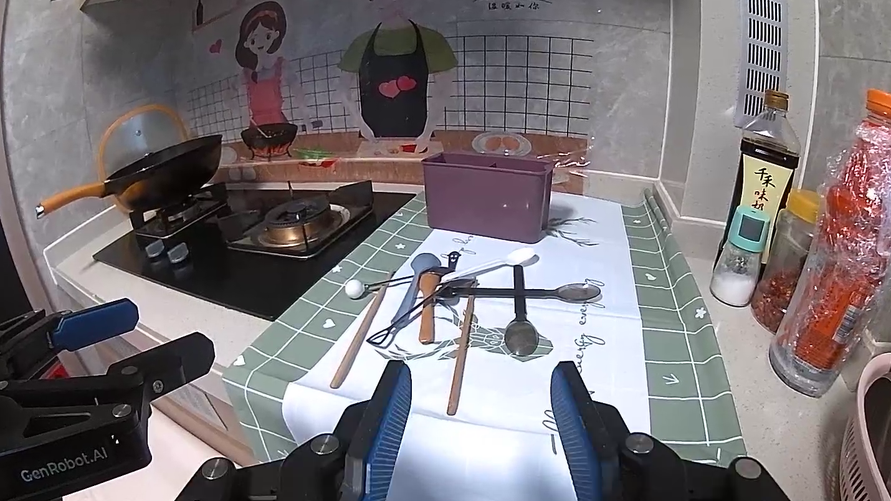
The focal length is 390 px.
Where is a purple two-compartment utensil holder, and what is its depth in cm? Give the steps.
Pixel: (473, 192)
Edges: (425, 189), (549, 203)
Size in pixels = √((549 − 425)² + (203 − 189)²) = 125 px
Real size ≈ 18.7 cm
Depth = focal length × real size ÷ size in pixels = 390 × 18.7 ÷ 125 = 58.3 cm
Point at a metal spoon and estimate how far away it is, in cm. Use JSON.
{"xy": [521, 336], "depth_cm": 37.0}
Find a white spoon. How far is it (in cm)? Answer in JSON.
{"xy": [518, 257], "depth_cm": 50.7}
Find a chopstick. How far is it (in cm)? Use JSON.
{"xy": [376, 302], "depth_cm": 42.0}
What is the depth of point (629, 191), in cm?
69.1
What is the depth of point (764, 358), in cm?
32.1
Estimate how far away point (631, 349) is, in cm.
35.0
